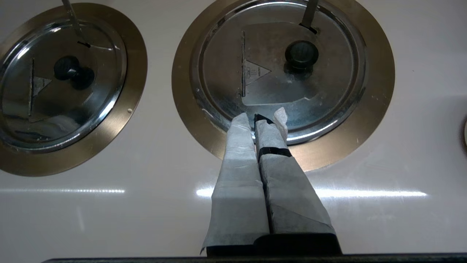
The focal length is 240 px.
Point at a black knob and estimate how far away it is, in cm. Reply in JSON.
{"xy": [68, 70], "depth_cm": 33.2}
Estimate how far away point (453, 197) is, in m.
0.244
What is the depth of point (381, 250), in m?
0.244
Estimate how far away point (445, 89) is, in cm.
27.4
